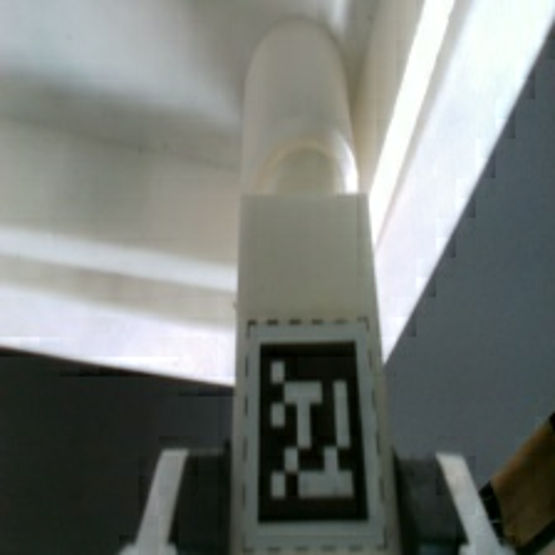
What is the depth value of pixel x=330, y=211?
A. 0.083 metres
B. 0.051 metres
A.
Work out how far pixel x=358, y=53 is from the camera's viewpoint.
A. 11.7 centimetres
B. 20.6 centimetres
A.
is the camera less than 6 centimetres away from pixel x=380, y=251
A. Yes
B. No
B.
